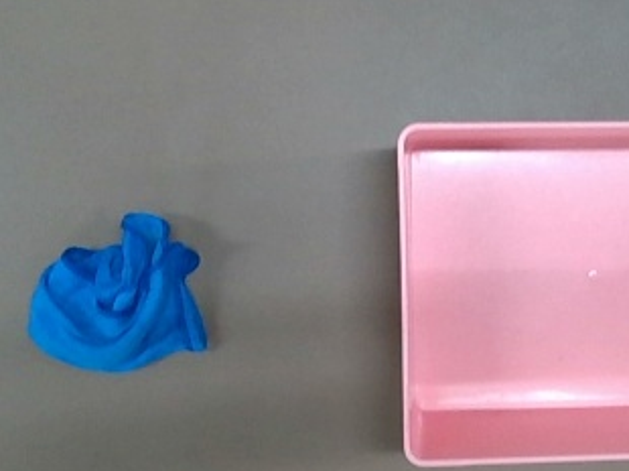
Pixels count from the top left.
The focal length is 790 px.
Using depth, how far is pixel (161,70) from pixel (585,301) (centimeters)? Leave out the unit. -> 39.0
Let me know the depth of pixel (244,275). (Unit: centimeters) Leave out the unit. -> 65.5
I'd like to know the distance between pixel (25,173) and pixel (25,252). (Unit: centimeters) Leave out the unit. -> 6.4
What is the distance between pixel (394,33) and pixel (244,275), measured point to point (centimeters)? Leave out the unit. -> 22.9
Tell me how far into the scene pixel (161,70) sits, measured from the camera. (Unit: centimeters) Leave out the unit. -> 64.9
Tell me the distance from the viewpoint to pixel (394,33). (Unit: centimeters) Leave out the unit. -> 62.6
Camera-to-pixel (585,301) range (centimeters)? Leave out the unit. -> 62.2
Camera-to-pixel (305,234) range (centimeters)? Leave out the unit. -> 64.7
